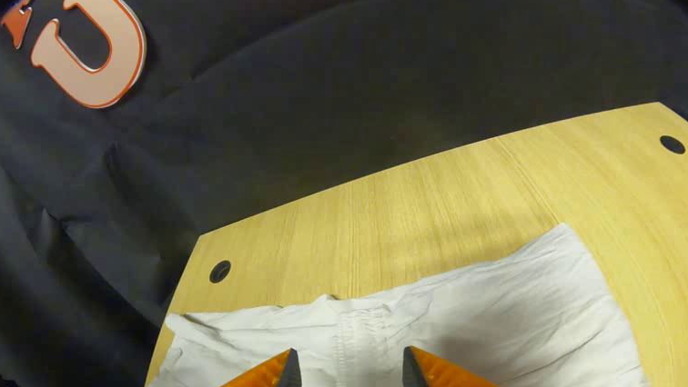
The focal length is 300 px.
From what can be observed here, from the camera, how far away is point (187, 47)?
0.985 ft

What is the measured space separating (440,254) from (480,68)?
28.6 cm

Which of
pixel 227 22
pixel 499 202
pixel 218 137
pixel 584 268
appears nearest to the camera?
pixel 584 268

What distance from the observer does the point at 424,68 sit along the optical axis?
341 millimetres

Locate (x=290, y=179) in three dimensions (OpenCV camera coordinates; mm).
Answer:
(-95, -30, 515)

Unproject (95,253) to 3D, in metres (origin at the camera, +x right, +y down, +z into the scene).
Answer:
(-0.653, 0.148, 0.539)

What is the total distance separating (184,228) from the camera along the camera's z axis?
59.7cm

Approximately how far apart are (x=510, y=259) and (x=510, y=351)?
11.2cm

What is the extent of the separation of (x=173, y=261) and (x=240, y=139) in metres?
0.431

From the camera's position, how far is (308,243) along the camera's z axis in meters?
0.454

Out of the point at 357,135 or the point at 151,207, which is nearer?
the point at 357,135

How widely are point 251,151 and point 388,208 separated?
0.242 meters

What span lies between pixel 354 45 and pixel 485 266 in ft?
1.073

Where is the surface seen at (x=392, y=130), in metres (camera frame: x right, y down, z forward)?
(0.073, -0.110, 0.427)

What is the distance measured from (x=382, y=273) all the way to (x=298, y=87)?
29.8 centimetres

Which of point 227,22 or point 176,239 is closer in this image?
point 227,22

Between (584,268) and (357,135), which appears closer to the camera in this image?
(584,268)

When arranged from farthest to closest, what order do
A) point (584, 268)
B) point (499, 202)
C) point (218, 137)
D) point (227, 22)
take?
point (218, 137), point (499, 202), point (227, 22), point (584, 268)

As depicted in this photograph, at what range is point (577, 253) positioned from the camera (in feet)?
0.725

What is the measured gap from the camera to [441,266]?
0.315 metres

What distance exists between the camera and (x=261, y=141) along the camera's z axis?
0.442 meters

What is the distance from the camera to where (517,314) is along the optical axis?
207mm

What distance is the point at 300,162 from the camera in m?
0.482
